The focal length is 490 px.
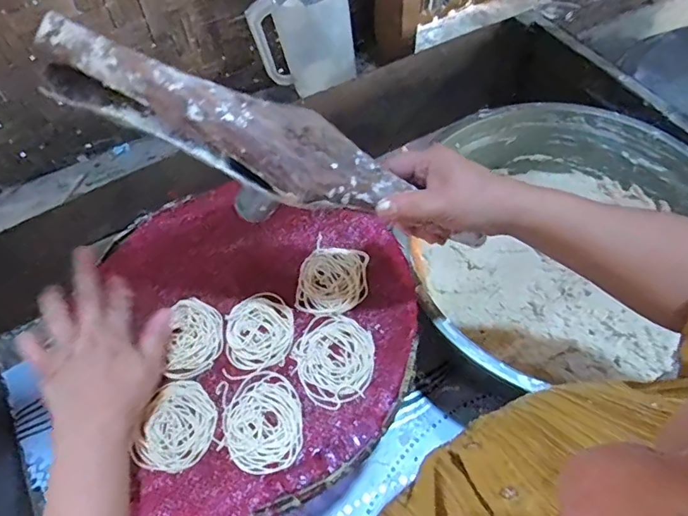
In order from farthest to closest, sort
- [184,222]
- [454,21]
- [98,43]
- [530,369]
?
[454,21] → [530,369] → [184,222] → [98,43]

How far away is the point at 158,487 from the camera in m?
0.408

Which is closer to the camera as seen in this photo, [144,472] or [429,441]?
[144,472]

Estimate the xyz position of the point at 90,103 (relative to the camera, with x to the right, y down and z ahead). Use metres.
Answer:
(-0.159, -0.097, 0.306)

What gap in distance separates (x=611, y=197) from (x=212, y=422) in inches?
23.91

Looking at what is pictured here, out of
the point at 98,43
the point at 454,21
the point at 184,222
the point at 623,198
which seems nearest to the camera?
the point at 98,43

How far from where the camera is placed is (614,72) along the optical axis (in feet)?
2.256

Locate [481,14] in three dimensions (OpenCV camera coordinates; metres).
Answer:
(0.254, -0.452, 0.913)

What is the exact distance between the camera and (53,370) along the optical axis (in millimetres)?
381

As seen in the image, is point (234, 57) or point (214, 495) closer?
point (214, 495)

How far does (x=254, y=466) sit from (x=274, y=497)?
30 mm

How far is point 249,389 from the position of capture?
1.476 feet

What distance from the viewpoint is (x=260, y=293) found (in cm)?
49.8

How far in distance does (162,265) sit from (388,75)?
453 mm

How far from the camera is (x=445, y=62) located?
0.759m

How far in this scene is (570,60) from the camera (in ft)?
2.431

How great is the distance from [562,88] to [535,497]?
68.5cm

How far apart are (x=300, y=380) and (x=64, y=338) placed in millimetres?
200

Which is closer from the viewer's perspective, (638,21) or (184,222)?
(184,222)

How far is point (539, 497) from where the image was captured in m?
0.289

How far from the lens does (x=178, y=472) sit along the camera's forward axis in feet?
1.357

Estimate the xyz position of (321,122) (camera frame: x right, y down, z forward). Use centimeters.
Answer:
(-1.6, -9.6, 34.9)

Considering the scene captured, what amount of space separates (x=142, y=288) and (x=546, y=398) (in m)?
0.393
